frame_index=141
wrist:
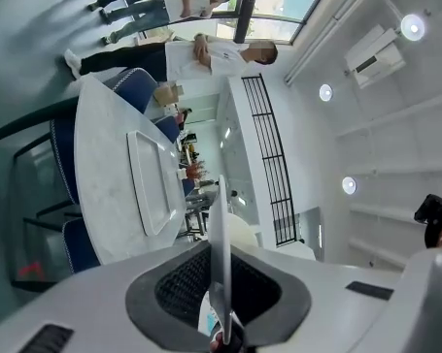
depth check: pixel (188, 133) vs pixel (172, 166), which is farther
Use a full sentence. As for pixel (188, 133) and pixel (172, 166), the farther away is pixel (188, 133).
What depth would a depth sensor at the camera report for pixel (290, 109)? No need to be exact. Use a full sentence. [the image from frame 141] The camera depth at pixel (290, 109) is 460 centimeters.
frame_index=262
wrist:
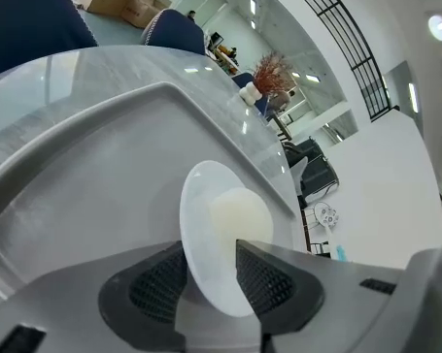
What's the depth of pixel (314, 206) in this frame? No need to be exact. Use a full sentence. Relative to the camera, pixel (314, 206) sits at a depth of 265 centimeters.
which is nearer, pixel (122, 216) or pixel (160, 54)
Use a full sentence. Of pixel (122, 216) and pixel (160, 54), the one in front from the camera's view is pixel (122, 216).
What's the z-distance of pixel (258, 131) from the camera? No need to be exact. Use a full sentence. The range from the camera to pixel (258, 131) is 53 centimeters.
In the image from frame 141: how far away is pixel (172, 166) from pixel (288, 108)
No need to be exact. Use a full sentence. The straight-line distance between pixel (288, 108) and pixel (172, 166) is 502 centimeters.
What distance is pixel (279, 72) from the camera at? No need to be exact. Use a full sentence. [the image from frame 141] The camera depth at pixel (279, 72) is 451 centimeters.
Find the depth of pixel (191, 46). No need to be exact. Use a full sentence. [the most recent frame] The depth of pixel (191, 46) is 44 centimeters.
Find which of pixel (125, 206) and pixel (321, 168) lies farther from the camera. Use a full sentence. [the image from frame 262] Of the two, pixel (125, 206) and pixel (321, 168), the farther is pixel (321, 168).
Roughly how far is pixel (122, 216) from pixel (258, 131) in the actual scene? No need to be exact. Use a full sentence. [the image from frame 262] As the crow flies, pixel (122, 216) to pixel (258, 131) is 52 centimeters.
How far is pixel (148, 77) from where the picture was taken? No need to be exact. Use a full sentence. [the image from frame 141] The camera depth at pixel (148, 77) is 49 centimeters.
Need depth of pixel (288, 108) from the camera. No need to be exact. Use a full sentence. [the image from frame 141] In camera coordinates, pixel (288, 108) has a depth of 460 centimeters.
